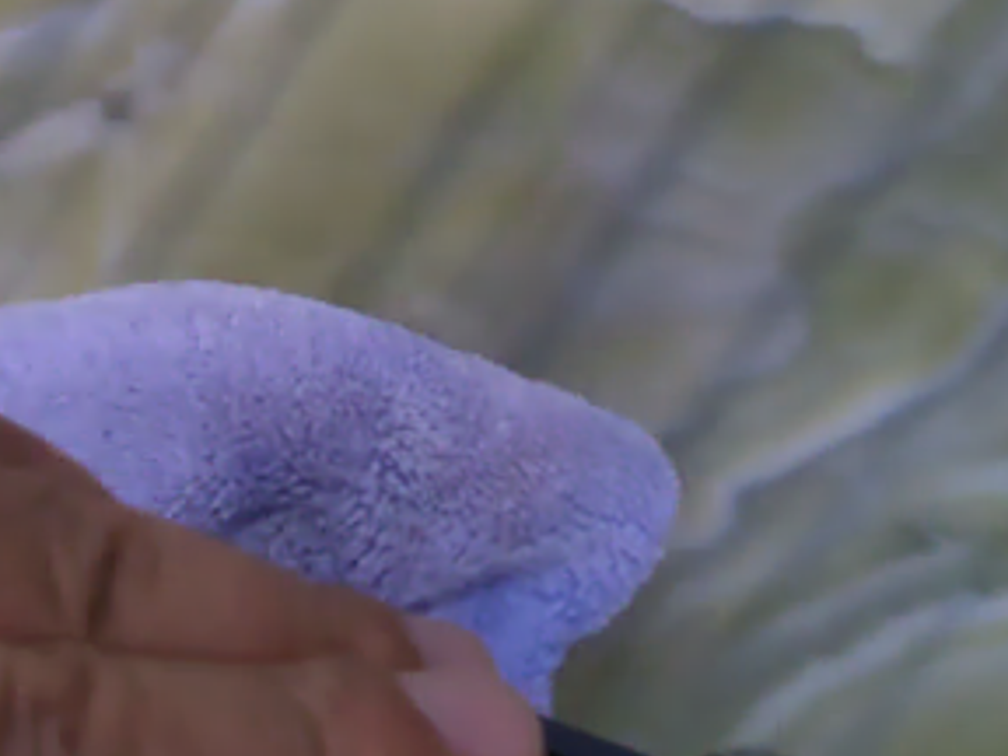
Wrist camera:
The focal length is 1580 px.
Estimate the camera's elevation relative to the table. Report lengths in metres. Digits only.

0.308

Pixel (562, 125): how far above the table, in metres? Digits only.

0.000

